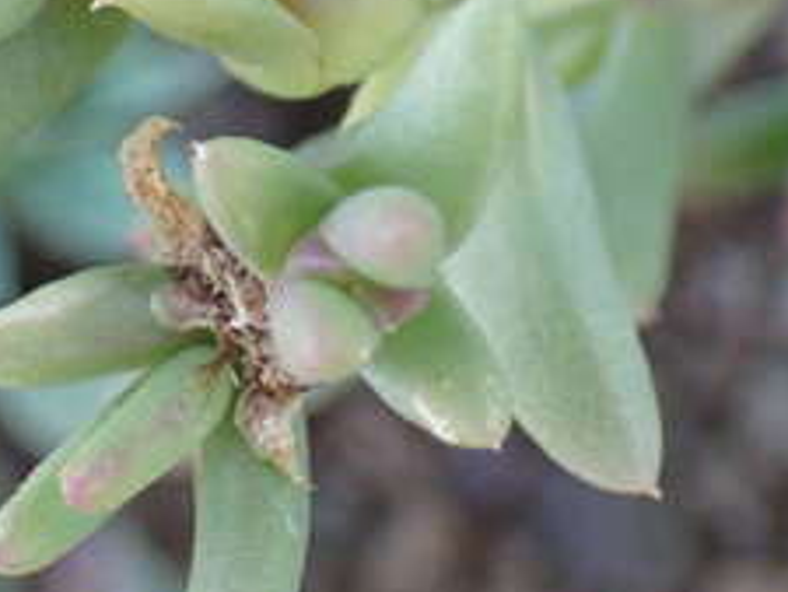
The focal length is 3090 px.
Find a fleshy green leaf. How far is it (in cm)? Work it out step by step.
Position in the image: (562, 306)
Opposite edges: (530, 68), (607, 488)
Span in the image = √((607 − 530)² + (488 − 68)²) = 427 px
Physical span ≈ 1.7 cm
Depth = focal length × physical span ÷ span in the image = 3090 × 1.7 ÷ 427 = 12.3 cm
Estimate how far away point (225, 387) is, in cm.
11.3
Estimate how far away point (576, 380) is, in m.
0.121
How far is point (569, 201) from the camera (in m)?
0.127
